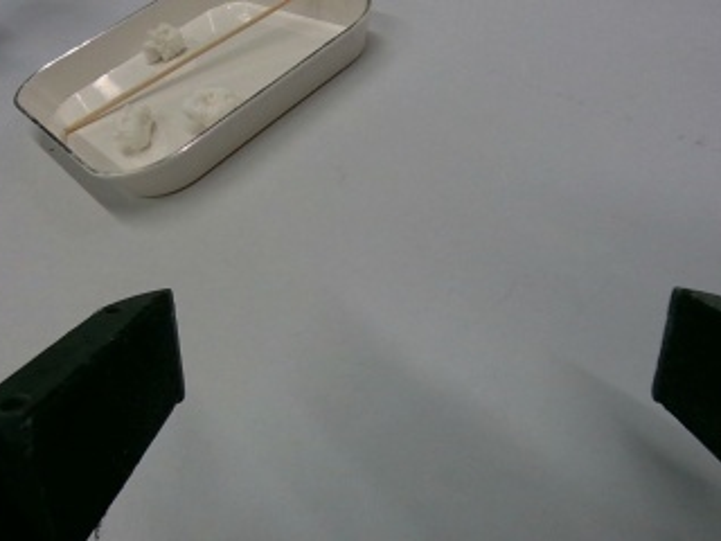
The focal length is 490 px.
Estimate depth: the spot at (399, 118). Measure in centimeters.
About 19.4 centimeters.
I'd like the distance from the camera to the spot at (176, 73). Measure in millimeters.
About 261 millimeters.
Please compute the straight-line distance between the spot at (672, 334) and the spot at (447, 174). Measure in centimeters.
About 10.0 centimeters.
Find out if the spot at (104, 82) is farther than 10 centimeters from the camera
Yes.
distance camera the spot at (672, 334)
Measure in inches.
About 3.2 inches.
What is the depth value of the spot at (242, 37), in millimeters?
About 270 millimeters.
